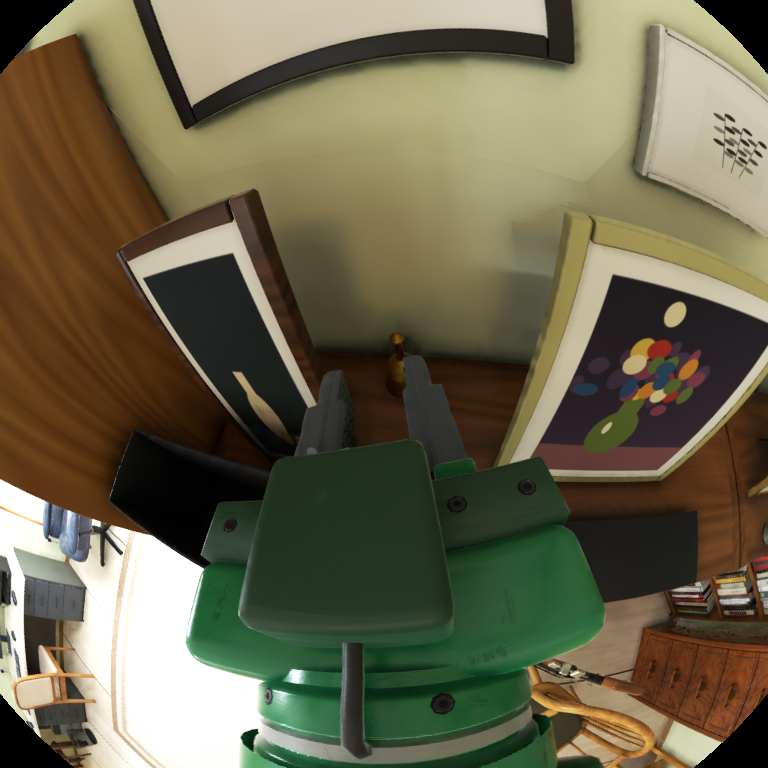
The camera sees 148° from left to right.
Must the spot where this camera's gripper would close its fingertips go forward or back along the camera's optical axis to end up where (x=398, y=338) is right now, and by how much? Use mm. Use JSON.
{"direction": "forward", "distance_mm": 145}

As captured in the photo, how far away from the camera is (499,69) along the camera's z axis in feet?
0.342

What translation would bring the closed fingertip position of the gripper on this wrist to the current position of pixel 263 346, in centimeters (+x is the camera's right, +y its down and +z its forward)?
(-7.3, -2.5, 1.9)

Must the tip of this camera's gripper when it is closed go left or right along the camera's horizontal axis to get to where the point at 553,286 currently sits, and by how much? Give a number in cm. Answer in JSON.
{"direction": "right", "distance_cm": 9.0}

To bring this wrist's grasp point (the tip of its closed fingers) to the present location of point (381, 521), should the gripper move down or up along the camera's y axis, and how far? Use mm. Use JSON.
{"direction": "down", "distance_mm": 20}

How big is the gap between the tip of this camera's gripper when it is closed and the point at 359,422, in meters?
0.208

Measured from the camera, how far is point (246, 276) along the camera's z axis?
136 mm

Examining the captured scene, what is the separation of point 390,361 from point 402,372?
21 mm

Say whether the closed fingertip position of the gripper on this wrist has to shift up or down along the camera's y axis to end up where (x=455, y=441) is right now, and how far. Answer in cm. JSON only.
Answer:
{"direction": "down", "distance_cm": 1.8}

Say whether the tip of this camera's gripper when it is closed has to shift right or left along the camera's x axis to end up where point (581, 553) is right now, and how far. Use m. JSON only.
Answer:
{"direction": "right", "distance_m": 0.045}

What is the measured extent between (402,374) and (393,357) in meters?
0.024

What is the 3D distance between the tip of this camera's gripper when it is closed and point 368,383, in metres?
0.230

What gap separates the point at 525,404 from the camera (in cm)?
19.3

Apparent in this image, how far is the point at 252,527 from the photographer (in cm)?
6.7

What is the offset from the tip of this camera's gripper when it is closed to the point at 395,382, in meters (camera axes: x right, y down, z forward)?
(0.017, -0.003, 0.196)

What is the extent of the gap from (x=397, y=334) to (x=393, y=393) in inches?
3.62

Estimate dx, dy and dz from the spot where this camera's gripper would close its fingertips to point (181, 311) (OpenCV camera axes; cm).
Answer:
(-13.5, -5.0, 0.9)

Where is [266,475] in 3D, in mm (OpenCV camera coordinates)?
(-80, 63, 186)

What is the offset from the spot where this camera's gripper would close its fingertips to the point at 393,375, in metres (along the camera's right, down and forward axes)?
(0.015, -0.011, 0.188)

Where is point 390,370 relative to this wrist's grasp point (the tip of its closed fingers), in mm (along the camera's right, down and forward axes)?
(11, -16, 187)
